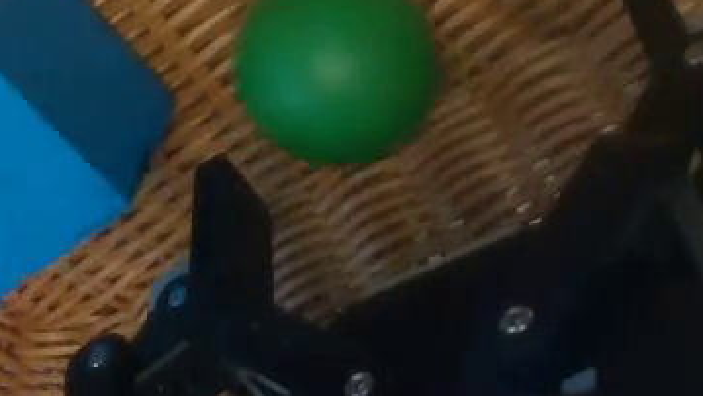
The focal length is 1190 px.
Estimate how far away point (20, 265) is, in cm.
26.6
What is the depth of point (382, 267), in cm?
28.2
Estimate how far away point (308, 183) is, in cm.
30.6
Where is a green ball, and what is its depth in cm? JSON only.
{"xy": [337, 77], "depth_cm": 24.9}
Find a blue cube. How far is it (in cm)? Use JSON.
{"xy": [14, 132], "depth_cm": 24.6}
